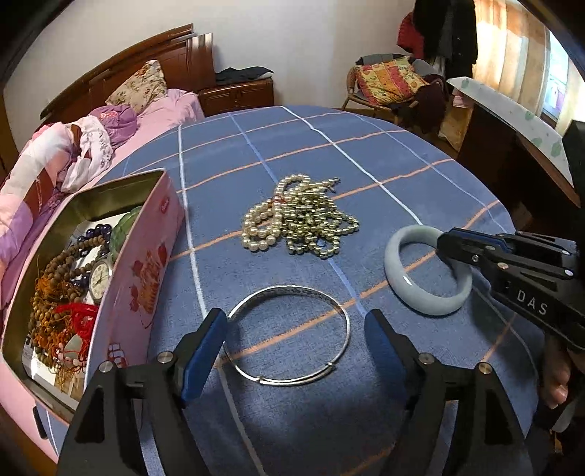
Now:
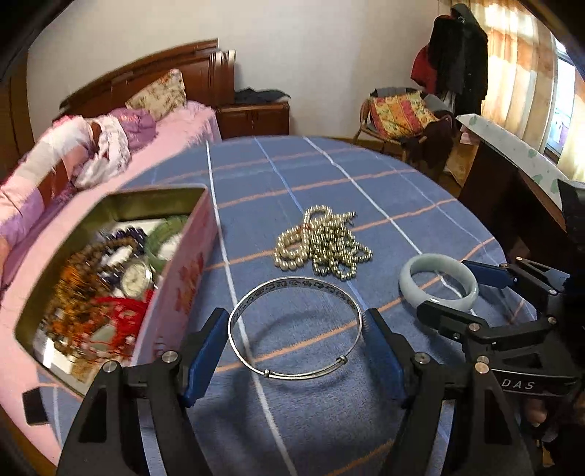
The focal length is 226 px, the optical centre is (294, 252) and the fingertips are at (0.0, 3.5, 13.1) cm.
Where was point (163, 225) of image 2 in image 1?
[128, 217]
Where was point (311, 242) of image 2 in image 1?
[284, 216]
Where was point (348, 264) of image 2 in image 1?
[330, 238]
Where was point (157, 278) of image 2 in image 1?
[111, 277]
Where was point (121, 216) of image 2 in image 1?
[93, 215]
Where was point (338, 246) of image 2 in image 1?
[316, 218]
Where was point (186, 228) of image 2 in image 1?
[138, 217]
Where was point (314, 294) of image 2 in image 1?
[289, 279]
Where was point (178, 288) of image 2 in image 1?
[132, 285]
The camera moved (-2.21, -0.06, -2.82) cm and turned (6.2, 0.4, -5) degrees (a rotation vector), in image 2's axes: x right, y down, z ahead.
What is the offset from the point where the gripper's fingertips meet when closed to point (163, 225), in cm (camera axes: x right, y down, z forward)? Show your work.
Same point in image 1: (128, 217)
Lens distortion: too large to triangulate
Depth ≈ 19.8 cm
Right of the camera ≈ -13.1 cm
Down from the camera ≈ -2.8 cm
Offset = (right, down, depth) − fingertips = (-13.1, -2.8, 19.8) − (0.0, 3.5, 13.1) = (-13.1, -6.3, 6.7) cm
If I closed now, would that point be between the fingertips? no
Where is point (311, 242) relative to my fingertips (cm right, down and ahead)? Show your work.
Same point in image 1: (284, 216)
Lens distortion: small
With the camera's turn undone = (284, 216) rotated by (-6.2, -0.4, 5) degrees = (285, 240)
Disparity in x = 285 − 311 = -26 px
Pixels from centre = 285 − 294 = -9 px
Depth = (focal length × move right − pixels from centre × move ahead) / disparity = (226 × (-2.21) − (-9) × (-2.82)) / (-26) = (-499.46 − 25.38) / (-26) = -524.84 / (-26) = 20.2 cm
Right of the camera = (x − centre x) × depth / focal length = (311 − 294) × 20.2 / 226 = 1.5 cm
Down from the camera = (y − centre y) × depth / focal length = (242 − 252) × 20.2 / 226 = -0.9 cm
Offset = (right, down, depth) − fingertips = (1.5, -0.9, 20.2) − (0.0, 3.5, 13.1) = (1.5, -4.4, 7.1) cm
If I closed now, would that point be between the fingertips? no
